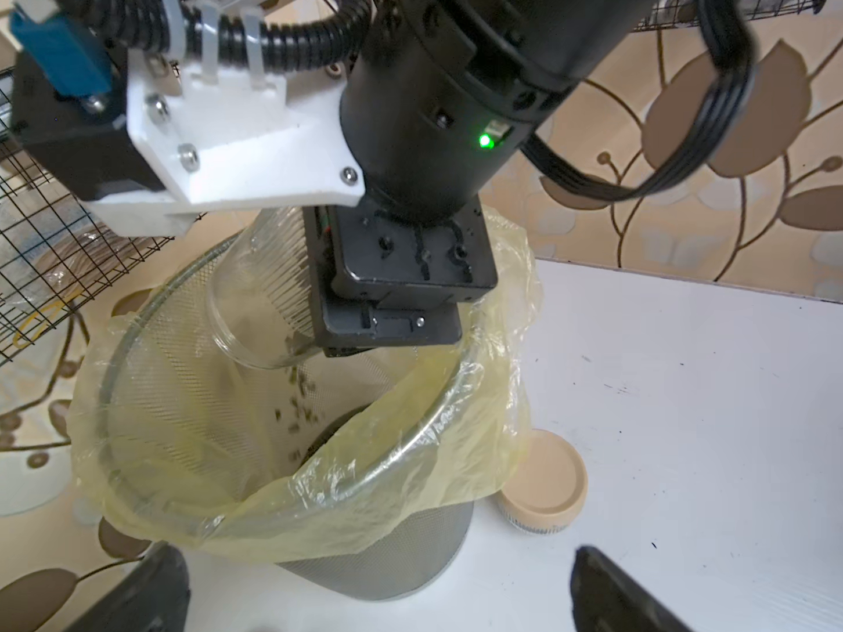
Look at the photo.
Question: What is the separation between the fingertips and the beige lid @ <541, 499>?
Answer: Around 0.291 m

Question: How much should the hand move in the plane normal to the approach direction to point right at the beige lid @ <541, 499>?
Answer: Right: 0.141 m / down: 0.175 m

